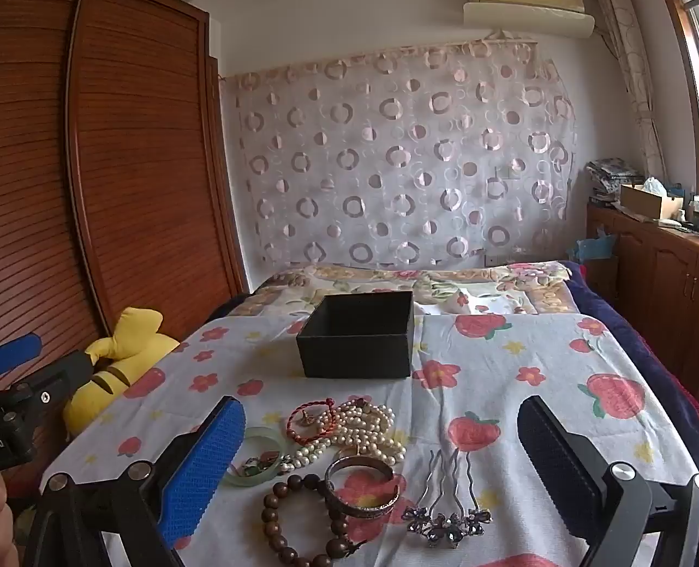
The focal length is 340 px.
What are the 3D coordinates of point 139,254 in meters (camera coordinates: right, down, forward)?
(-0.694, -0.106, 0.950)

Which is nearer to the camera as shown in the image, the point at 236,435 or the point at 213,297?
the point at 236,435

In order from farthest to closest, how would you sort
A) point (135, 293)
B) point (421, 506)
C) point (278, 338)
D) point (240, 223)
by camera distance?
1. point (240, 223)
2. point (135, 293)
3. point (278, 338)
4. point (421, 506)

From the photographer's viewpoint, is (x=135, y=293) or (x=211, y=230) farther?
(x=211, y=230)

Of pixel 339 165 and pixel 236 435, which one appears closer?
pixel 236 435

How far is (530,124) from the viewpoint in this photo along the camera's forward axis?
174.0 cm

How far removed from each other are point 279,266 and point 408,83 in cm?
157.4

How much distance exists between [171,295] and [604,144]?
2.604 m

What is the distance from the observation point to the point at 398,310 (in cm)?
46.1

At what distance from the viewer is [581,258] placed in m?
1.525

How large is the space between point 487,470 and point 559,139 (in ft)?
7.275

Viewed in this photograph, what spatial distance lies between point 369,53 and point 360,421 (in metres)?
2.262

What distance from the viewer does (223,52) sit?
201.6 centimetres

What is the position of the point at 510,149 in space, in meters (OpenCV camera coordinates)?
(0.993, -0.870, 1.836)

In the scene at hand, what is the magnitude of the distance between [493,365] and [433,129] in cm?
193.2

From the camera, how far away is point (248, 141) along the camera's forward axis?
7.227ft

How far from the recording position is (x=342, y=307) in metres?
0.484

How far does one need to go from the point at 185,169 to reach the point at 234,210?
125.1 centimetres

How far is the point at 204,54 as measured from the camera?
3.787 ft

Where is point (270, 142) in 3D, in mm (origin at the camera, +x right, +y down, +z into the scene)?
(-568, -994, 2175)

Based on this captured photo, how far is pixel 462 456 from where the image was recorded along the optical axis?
0.806 feet

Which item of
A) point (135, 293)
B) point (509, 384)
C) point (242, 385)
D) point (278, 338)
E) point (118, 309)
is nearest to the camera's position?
point (509, 384)

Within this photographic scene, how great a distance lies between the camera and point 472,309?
1.058 meters
